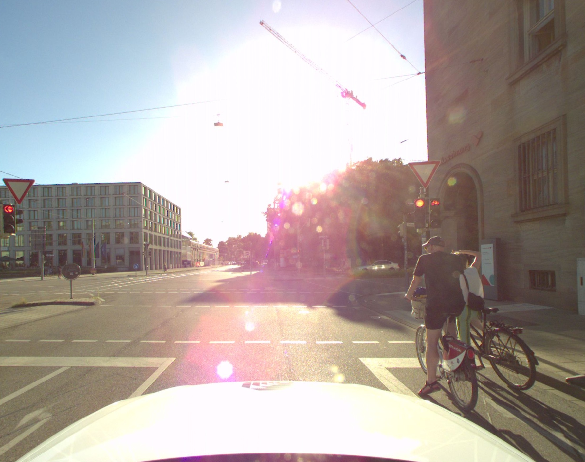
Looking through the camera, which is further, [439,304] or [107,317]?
[107,317]

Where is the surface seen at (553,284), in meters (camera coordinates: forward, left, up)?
(9.13, -6.92, -1.47)

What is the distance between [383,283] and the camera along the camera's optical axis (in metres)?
20.7

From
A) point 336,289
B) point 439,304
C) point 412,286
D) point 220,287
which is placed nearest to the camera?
point 439,304

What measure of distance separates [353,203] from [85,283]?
32038 millimetres

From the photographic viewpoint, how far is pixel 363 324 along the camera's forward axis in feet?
26.1

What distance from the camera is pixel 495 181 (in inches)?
439

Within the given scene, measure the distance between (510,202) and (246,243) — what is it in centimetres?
6841

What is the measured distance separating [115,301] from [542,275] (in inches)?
562

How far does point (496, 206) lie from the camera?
436 inches

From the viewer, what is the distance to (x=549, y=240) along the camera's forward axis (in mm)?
9062

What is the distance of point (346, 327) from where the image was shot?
7.58 m

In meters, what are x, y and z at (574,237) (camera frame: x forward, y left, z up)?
(8.39, -6.74, -0.21)

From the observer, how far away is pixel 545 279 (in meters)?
9.24

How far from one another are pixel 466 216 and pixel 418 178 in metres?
6.74

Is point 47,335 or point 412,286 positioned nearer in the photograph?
point 412,286

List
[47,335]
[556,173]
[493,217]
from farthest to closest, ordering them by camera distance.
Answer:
[493,217] > [556,173] > [47,335]

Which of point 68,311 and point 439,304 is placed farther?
point 68,311

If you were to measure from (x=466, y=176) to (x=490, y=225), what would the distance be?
122 inches

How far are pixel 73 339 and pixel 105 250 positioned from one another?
7771 centimetres

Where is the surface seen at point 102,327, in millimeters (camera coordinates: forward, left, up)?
(7086, 4607, -2293)

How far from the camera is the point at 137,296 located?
13.9 m

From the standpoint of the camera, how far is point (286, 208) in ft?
170
